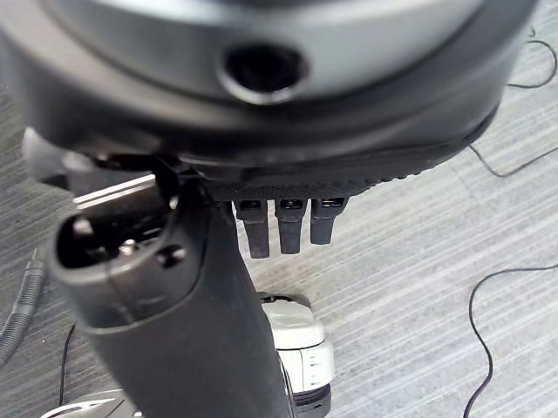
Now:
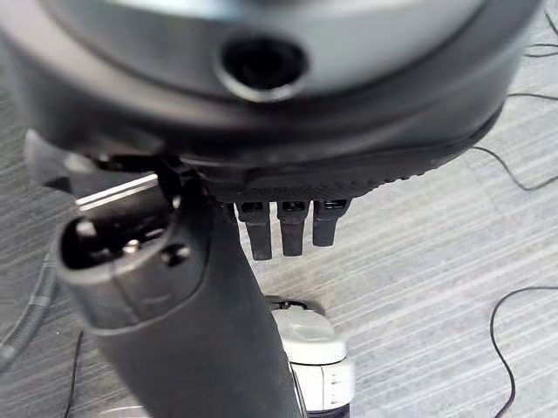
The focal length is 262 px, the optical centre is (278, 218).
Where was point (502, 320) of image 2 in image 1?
[480, 303]
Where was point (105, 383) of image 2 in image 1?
[94, 388]
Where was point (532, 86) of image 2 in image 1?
hidden
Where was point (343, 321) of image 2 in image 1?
[329, 312]
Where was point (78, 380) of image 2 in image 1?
[66, 387]
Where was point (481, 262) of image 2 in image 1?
[459, 248]
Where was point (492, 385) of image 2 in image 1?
[473, 366]
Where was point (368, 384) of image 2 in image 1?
[354, 373]
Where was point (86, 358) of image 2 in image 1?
[74, 364]
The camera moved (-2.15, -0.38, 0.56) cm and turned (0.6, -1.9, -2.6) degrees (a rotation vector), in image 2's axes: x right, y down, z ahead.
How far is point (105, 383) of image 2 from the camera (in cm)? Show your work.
In image 1: (94, 388)
Lens distortion: small
With the camera's turn undone = (94, 388) rotated by (-0.6, 1.9, 2.6) degrees = (98, 380)
Shift in x = 98 − 105 = -7 px, too small to triangulate
Depth by eye ≈ 67.8 cm
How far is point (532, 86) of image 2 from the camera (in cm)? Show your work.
In image 1: hidden, so can't triangulate
Depth by eye ≈ 63.6 cm
